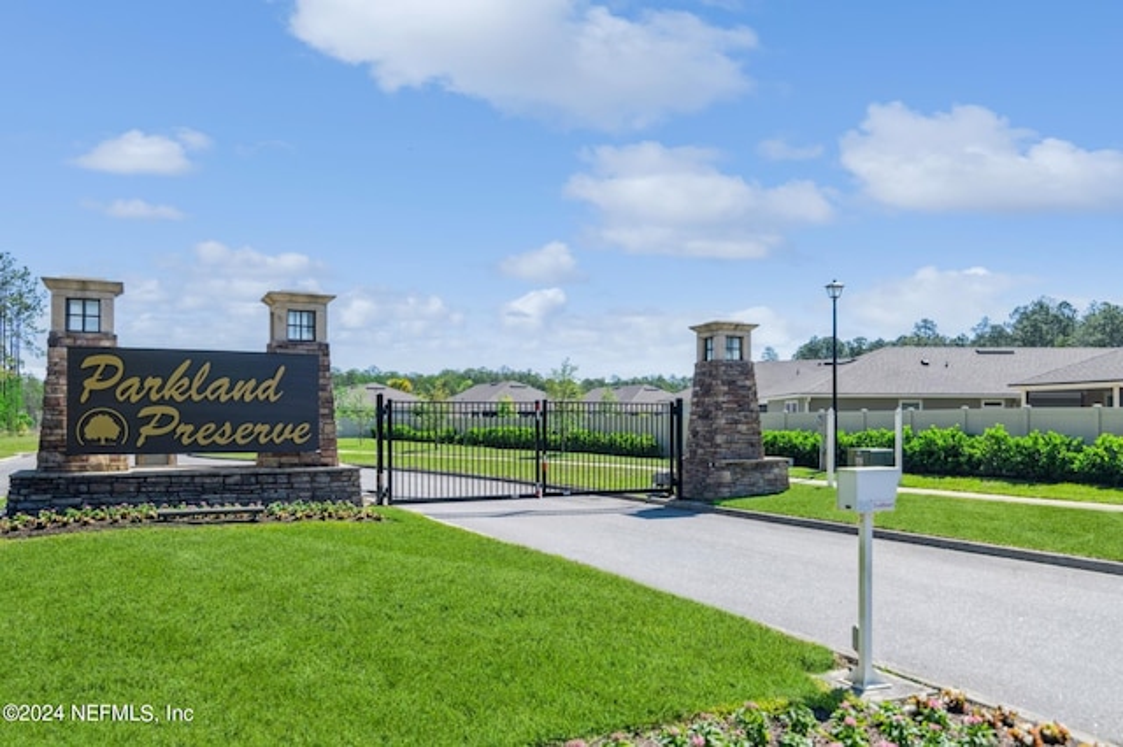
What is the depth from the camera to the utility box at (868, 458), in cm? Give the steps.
Edge pixels: (846, 456), (895, 456)
Physical size across the line of sight: about 33.7 cm
Size in the image = 895 - 846 = 49 px
Focal length: about 870 px
Depth = focal length * physical size / size in the image = 870 * 33.7 / 49 = 598.3 cm
